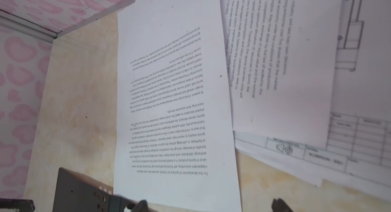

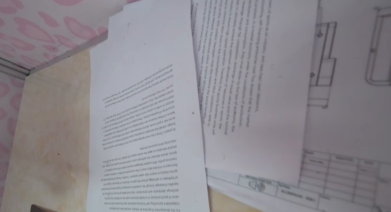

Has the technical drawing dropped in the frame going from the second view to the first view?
no
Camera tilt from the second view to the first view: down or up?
down
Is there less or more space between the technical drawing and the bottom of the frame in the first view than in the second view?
more
